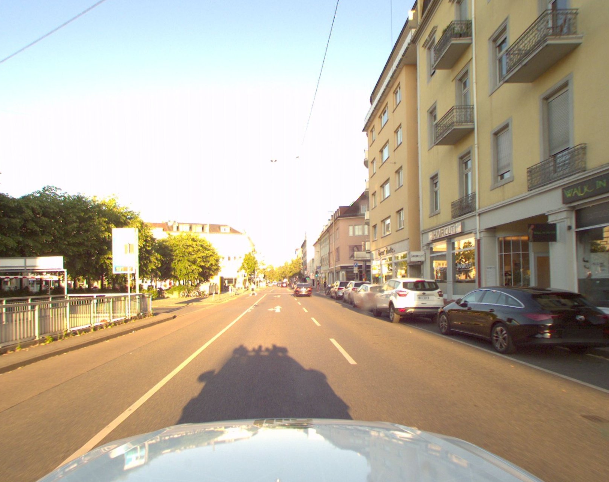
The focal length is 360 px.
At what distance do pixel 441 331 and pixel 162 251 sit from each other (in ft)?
105

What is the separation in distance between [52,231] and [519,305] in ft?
76.7

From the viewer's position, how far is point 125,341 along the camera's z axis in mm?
9715

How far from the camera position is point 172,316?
656 inches

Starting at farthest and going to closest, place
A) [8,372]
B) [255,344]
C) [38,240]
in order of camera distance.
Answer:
[38,240] > [255,344] > [8,372]

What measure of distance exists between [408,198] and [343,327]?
17.2 m

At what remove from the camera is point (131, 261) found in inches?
623

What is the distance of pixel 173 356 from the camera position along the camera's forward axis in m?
7.44

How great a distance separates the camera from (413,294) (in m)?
13.1

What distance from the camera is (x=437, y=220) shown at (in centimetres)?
2200

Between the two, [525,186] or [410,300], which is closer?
[410,300]

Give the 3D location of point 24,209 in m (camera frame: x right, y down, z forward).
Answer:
(-15.47, -1.70, 19.25)

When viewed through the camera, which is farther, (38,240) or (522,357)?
(38,240)

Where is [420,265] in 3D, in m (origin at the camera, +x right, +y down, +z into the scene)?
(8.10, 1.85, 26.41)

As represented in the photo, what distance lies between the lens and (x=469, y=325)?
10.4 meters

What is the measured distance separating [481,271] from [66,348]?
1642cm

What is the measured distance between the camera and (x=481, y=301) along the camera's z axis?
29.0ft

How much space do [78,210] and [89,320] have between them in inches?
599

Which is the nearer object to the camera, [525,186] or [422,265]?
[525,186]

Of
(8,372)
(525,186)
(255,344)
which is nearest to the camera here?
(8,372)

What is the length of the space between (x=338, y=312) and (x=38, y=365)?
13047 mm

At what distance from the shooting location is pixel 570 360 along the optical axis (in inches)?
278

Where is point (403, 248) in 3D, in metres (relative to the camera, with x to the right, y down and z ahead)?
(7.27, 0.64, 27.85)
